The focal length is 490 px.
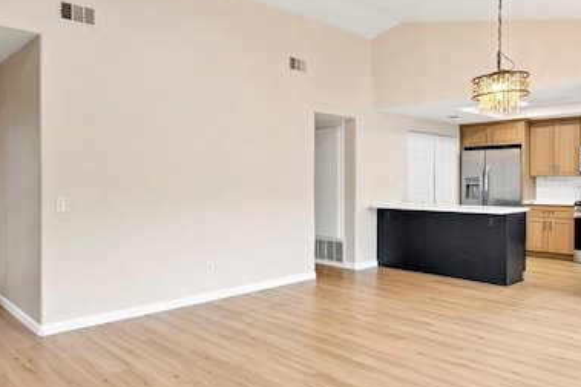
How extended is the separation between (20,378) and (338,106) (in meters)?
5.36

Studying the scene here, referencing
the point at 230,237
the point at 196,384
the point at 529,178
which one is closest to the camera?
the point at 196,384

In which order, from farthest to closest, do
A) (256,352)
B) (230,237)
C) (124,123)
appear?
1. (230,237)
2. (124,123)
3. (256,352)

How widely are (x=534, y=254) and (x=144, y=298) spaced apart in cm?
732

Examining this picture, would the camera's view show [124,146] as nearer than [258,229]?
Yes

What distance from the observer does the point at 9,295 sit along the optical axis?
4692mm

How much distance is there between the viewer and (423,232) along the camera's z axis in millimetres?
7537

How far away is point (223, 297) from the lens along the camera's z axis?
18.2 feet

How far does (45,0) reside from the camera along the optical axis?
158 inches

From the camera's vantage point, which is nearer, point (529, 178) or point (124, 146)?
point (124, 146)

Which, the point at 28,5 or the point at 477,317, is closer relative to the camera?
the point at 28,5

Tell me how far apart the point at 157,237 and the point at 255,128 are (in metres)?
1.87

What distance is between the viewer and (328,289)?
6.18 metres

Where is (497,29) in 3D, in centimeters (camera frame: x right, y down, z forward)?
(246, -197, 643)

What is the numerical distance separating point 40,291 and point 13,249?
0.92 m

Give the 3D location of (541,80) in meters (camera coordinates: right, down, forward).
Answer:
(2.85, -1.29, 6.20)

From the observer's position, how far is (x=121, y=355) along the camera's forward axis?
364 cm

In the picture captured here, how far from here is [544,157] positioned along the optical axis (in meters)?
9.22

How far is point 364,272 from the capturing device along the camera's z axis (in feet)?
24.2

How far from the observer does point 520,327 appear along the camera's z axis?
483cm

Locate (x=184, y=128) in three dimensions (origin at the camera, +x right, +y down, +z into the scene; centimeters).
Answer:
(-115, -70, 514)

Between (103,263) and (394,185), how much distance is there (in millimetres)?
5205

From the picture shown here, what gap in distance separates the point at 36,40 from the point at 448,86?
5177 mm
